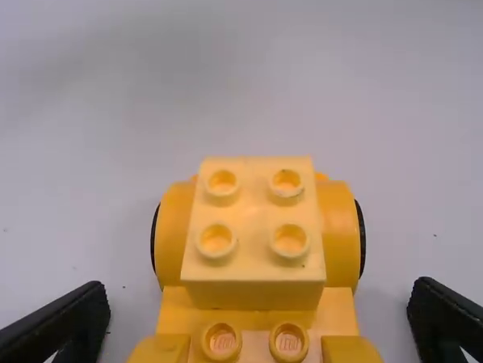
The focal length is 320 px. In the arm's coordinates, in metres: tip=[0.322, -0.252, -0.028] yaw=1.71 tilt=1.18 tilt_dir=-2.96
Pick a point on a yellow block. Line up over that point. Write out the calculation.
Yellow block: at (334, 318)
Spot straight below the gripper: (259, 297)
Gap right in the image ≈ 0.021 m
Gap up in the image ≈ -0.010 m
Image right, in the arm's axes = (cos(yaw), sin(yaw)) = (cos(1.71), sin(1.71)) = (-0.139, 0.990)
Image up, in the arm's axes = (-sin(yaw), cos(yaw)) = (-0.990, -0.139)
Move = gap right × image right + gap up × image up = 0.021 × (-0.139, 0.990) + (-0.010) × (-0.990, -0.139) = (0.007, 0.022) m
New position = tip + move = (0.322, -0.252) + (0.007, 0.022) = (0.329, -0.230) m
Distance to move = √(0.007² + 0.022²) = 0.023 m
Lined up before the move (within 0.02 m)? 0.023 ≥ 0.02, so no
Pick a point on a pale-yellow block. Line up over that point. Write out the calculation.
Pale-yellow block: at (259, 260)
Spot straight below the gripper: (259, 297)
Gap right in the image ≈ 0.004 m
Gap up in the image ≈ -0.004 m
Image right, in the arm's axes = (cos(yaw), sin(yaw)) = (cos(1.71), sin(1.71)) = (-0.139, 0.990)
Image up, in the arm's axes = (-sin(yaw), cos(yaw)) = (-0.990, -0.139)
Move = gap right × image right + gap up × image up = 0.004 × (-0.139, 0.990) + (-0.004) × (-0.990, -0.139) = (0.003, 0.005) m
New position = tip + move = (0.322, -0.252) + (0.003, 0.005) = (0.325, -0.247) m
Distance to move = √(0.003² + 0.005²) = 0.006 m
Lined up before the move (within 0.02 m)? 0.006 < 0.02, so yes
